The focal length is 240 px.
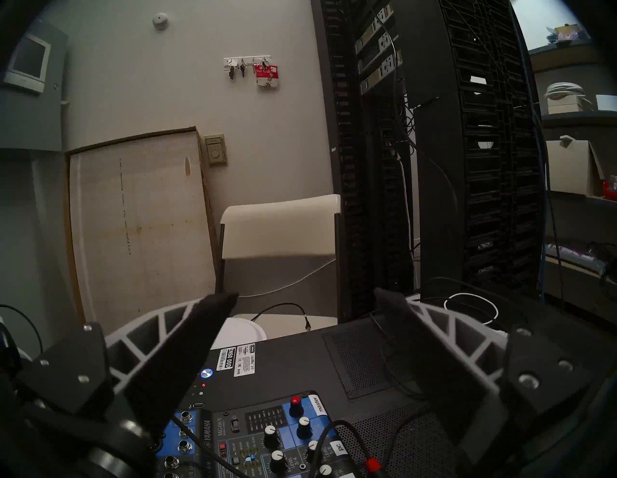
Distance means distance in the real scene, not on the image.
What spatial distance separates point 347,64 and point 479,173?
0.806 meters

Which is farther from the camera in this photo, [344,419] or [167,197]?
[167,197]

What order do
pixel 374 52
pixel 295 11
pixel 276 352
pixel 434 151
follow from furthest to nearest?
1. pixel 295 11
2. pixel 374 52
3. pixel 434 151
4. pixel 276 352

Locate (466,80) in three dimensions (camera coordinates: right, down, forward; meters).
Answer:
(0.307, -0.292, 0.379)

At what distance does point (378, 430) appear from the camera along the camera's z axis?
0.703ft

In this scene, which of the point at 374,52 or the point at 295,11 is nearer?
the point at 374,52

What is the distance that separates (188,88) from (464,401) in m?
1.280

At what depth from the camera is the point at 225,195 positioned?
1085mm

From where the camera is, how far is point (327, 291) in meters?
1.243

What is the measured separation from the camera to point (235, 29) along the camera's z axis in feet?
3.104

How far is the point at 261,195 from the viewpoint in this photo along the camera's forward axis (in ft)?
3.675

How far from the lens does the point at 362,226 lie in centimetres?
109.5

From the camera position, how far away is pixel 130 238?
0.883 m

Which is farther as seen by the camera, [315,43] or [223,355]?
[315,43]

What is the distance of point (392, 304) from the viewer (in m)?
0.095

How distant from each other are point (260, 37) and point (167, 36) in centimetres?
43.7

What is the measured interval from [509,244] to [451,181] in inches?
8.90

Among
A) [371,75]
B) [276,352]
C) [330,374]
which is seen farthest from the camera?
[371,75]

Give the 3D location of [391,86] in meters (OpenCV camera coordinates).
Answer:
(0.337, -0.576, 0.850)

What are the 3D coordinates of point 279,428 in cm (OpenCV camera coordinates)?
(-2.4, 18.7, 20.1)

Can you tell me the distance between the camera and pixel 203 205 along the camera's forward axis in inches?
36.58

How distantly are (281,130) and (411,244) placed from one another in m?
0.881

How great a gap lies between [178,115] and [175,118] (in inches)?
0.73
